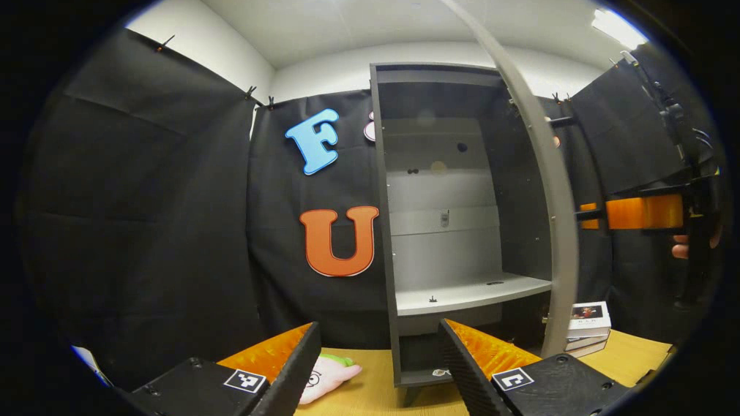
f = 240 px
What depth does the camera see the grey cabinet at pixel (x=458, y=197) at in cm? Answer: 66.1 cm or so.
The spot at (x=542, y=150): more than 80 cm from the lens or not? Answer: no
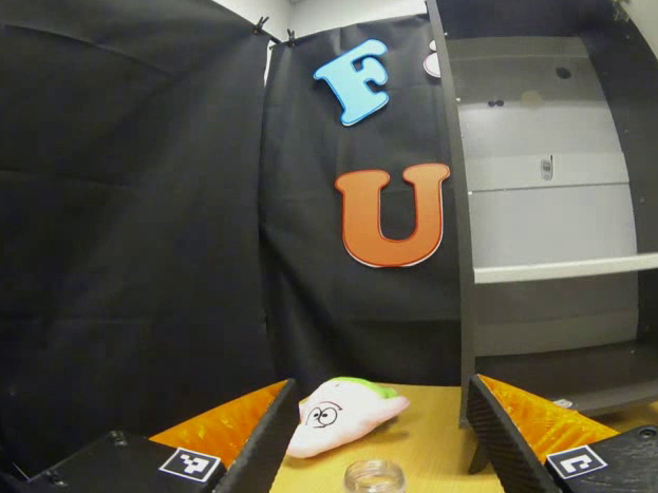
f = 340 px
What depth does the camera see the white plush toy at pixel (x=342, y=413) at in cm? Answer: 48.2 cm or so.
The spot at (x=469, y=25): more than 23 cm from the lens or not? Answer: yes
